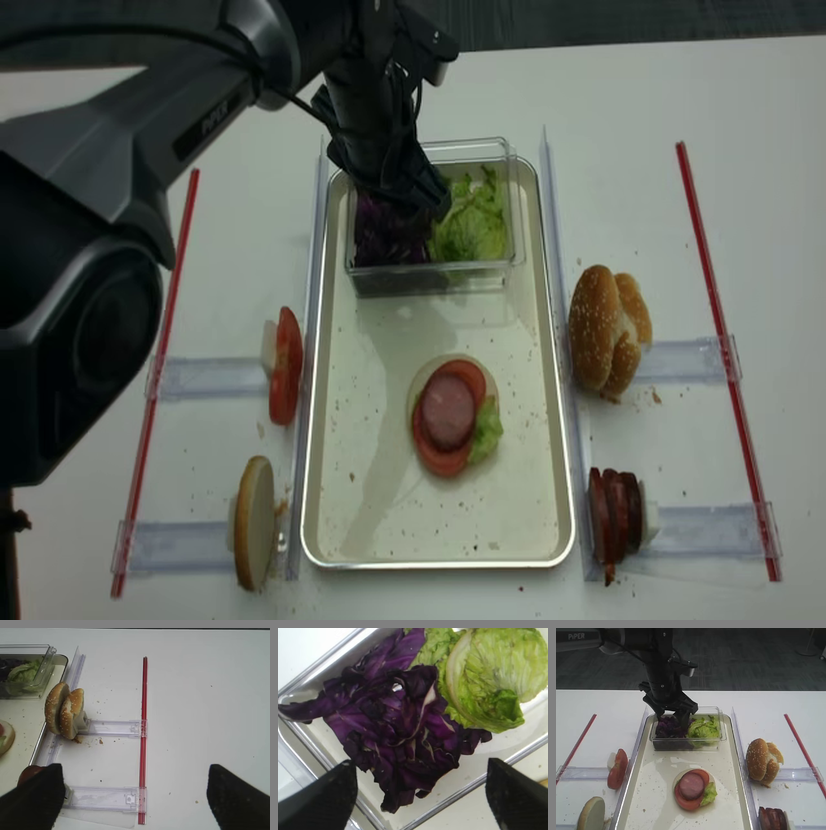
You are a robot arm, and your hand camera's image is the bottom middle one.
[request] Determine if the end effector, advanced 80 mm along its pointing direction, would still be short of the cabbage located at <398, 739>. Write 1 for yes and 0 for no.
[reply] 0
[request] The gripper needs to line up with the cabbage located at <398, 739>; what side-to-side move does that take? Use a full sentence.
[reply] To be in line with the cabbage located at <398, 739>, the fingertips should slide 1.9 cm left.
